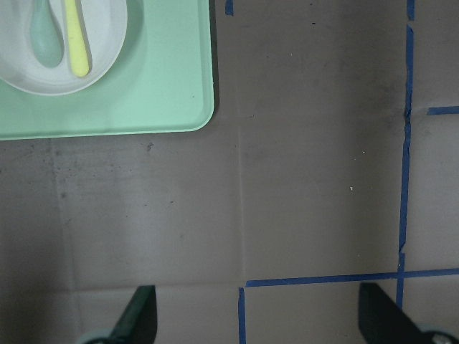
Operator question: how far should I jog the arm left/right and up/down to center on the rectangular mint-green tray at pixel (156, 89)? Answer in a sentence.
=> Depth aside, aligning with the rectangular mint-green tray needs a move of 11.2 cm to the left and 13.7 cm up.
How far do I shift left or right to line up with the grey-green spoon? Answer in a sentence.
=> The side-to-side move that centers the gripper on the grey-green spoon is 24.8 cm to the left.
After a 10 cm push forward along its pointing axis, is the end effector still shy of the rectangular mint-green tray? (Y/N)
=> Y
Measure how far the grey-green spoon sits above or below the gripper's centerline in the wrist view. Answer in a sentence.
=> Viewed through the wrist-mounted camera, the grey-green spoon is displaced vertically from the gripper's boresight by 20.0 cm up.
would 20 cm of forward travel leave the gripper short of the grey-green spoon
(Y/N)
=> Y
